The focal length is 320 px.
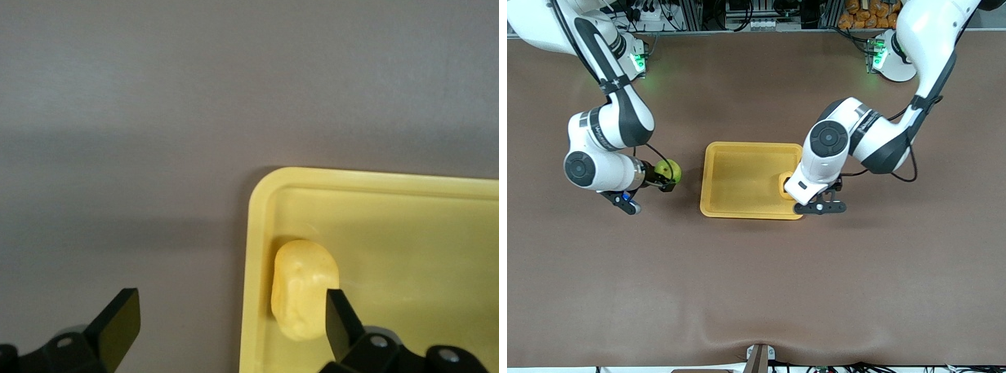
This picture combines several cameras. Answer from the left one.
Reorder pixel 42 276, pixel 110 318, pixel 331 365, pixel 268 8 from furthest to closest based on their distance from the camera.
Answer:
pixel 42 276
pixel 268 8
pixel 110 318
pixel 331 365

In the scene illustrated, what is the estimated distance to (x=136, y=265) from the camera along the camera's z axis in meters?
0.32

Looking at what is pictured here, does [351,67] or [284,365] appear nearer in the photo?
[351,67]

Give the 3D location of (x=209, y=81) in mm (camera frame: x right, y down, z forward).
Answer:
(-34, -90, 273)

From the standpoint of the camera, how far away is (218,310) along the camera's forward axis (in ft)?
1.05

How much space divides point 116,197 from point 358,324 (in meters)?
0.25

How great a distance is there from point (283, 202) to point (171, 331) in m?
0.18

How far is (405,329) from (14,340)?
0.41m

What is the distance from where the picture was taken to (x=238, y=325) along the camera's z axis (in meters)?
0.32

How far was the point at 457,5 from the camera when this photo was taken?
0.25 metres

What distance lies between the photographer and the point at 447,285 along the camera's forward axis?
0.30 metres

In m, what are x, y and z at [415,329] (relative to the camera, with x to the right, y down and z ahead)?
(0.166, 0.144, 0.311)

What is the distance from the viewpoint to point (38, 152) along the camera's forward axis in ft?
0.97

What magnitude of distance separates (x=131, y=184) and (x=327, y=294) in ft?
0.72

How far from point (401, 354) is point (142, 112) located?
0.26 m

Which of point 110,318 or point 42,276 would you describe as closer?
point 110,318

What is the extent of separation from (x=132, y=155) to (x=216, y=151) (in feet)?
0.26

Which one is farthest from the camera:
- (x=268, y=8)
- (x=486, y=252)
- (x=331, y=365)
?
(x=486, y=252)

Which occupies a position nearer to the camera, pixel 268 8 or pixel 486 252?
pixel 268 8

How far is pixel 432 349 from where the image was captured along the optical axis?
9.9 cm

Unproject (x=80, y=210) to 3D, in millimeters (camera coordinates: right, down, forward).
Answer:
(-164, 23, 306)

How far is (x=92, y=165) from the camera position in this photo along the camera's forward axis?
11.65 inches

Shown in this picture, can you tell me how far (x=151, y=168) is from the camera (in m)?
0.29
